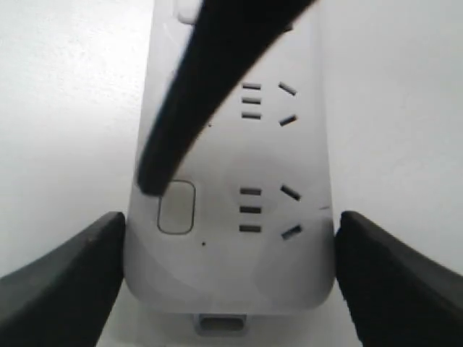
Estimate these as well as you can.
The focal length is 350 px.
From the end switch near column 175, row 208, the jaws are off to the right as seen in the photo.
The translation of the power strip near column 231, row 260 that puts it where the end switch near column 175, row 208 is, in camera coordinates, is 18 mm left, 16 mm up and 3 mm forward.
